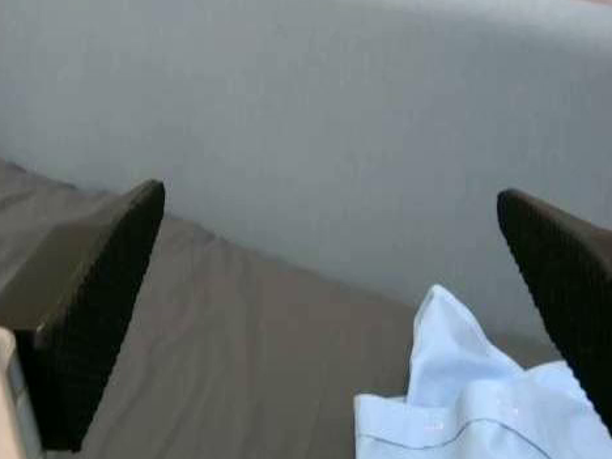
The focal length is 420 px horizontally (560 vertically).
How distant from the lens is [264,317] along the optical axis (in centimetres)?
53.8

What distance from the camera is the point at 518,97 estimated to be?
0.48 m

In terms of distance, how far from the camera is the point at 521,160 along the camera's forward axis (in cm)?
50.2

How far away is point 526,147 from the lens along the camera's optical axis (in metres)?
0.49

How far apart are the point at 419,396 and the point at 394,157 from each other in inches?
8.73

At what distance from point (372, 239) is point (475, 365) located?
0.627 feet

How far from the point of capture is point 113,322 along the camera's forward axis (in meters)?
0.10

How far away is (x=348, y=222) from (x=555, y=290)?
19.74 inches

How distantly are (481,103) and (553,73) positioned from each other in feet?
0.24

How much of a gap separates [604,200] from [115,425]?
0.55 meters

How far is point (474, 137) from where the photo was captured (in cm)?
51.0

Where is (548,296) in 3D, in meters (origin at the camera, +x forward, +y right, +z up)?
(0.104, 0.058, -0.012)

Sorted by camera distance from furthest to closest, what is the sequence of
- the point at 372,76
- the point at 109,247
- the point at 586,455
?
the point at 372,76 > the point at 586,455 > the point at 109,247

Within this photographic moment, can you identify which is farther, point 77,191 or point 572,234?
point 77,191

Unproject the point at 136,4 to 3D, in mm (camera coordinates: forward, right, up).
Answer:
(588, -242, 240)

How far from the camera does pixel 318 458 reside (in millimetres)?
421

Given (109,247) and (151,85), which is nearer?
(109,247)

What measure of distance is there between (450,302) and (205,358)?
28.4 cm

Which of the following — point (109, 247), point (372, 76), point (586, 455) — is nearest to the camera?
point (109, 247)

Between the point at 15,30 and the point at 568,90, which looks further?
the point at 15,30

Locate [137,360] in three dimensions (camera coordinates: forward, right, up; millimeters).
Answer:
(466, -184, -107)

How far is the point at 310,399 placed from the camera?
464 millimetres

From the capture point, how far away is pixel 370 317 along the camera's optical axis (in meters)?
0.57
